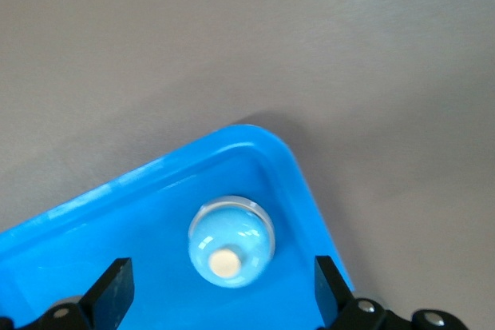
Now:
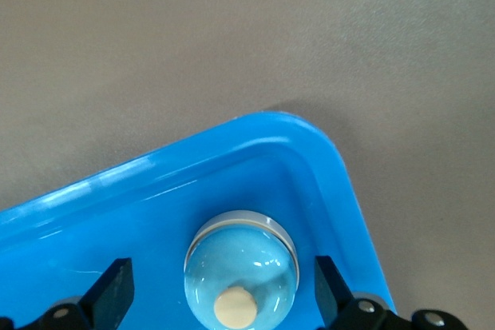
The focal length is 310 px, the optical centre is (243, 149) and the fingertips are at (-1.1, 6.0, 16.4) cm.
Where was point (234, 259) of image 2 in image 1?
[223, 230]
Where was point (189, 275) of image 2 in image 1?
[192, 243]
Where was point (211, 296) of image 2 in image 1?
[209, 256]
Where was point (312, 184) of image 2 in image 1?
[274, 175]
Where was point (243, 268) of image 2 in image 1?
[230, 236]
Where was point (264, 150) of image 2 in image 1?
[240, 151]
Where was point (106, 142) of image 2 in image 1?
[125, 151]
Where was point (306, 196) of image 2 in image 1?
[276, 183]
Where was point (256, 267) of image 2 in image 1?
[239, 235]
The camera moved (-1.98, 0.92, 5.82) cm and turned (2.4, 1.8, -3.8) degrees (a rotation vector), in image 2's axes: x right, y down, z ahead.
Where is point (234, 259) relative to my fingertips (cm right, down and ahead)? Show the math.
In image 1: (223, 230)
Lens distortion: small
Without the rotation = (223, 230) rotated by (-2.4, -1.8, 3.8) degrees = (207, 242)
Shift in x = 207 - 234 = -27 px
Pixels from centre = 207 - 243 = -36 px
Depth = (focal length * move right - pixels from centre * move ahead) / shift = (310 * (-1.98) - (-36) * 5.82) / (-27) = (-613.8 - (-209.52)) / (-27) = -404.28 / (-27) = 15.0 cm
Right of the camera = (x - centre x) * depth / focal length = (234 - 243) * 15.0 / 310 = -0.4 cm
Down from the camera = (y - centre y) * depth / focal length = (259 - 149) * 15.0 / 310 = 5.3 cm
From the fingertips = (right, down, depth) - fingertips = (-0.4, 5.3, 15.0) - (-1.1, 6.0, 16.4) = (0.7, -0.7, -1.4) cm
Is that point where the fingertips would close? yes
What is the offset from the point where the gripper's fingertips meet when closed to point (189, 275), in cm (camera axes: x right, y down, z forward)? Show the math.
In image 1: (192, 243)
Lens distortion: small
Without the rotation = (192, 243) rotated by (-2.4, -1.8, 3.8) degrees = (174, 254)
Shift in y = 254 - 275 = -21 px
Pixels from centre = 254 - 149 = 105 px
Depth = (focal length * move down - pixels from centre * move ahead) / shift = (310 * 0.92 - 105 * 5.82) / (-21) = (285.2 - 611.1) / (-21) = -325.9 / (-21) = 15.5 cm
Right of the camera = (x - centre x) * depth / focal length = (189 - 243) * 15.5 / 310 = -2.7 cm
Down from the camera = (y - centre y) * depth / focal length = (275 - 149) * 15.5 / 310 = 6.3 cm
From the fingertips = (right, down, depth) - fingertips = (-2.7, 6.3, 15.5) - (-1.1, 6.0, 16.4) = (-1.6, 0.3, -0.9) cm
Is that point where the fingertips would close? yes
